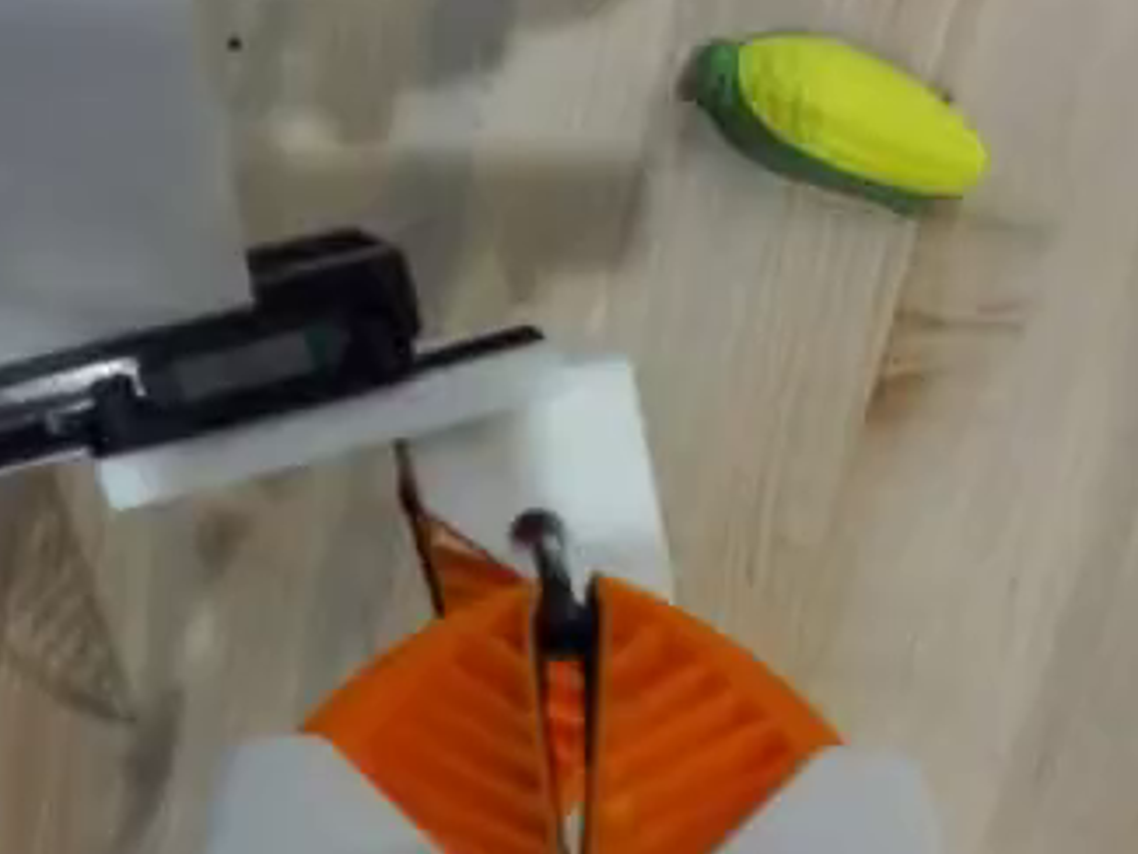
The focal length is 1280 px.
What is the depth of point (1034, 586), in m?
0.437
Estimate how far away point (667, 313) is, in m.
0.389
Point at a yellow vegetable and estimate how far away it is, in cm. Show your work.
Pixel: (842, 120)
Opposite edges: (688, 60), (986, 172)
Size in pixels = sqrt((986 - 688)^2 + (172 - 60)^2) = 318 px
True size ≈ 9.2 cm
Distance = focal length * true size / size in pixels = 1280 * 9.2 / 318 = 37.0 cm
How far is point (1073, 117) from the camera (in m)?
0.394
